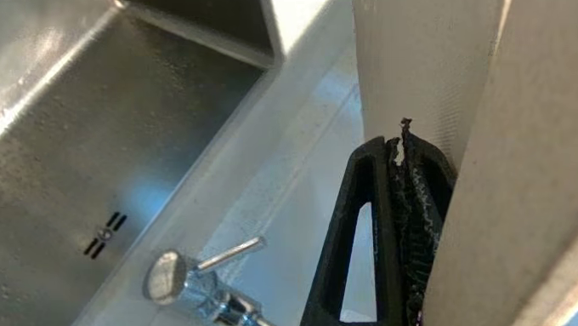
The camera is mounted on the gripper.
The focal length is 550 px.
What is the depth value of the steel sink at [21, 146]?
That's 59.2 cm.
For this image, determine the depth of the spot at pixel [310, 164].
Maybe 66.5 cm.
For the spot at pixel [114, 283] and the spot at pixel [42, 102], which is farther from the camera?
The spot at pixel [42, 102] is the farther one.
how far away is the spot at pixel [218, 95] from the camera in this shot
Roughly 60.6 cm.
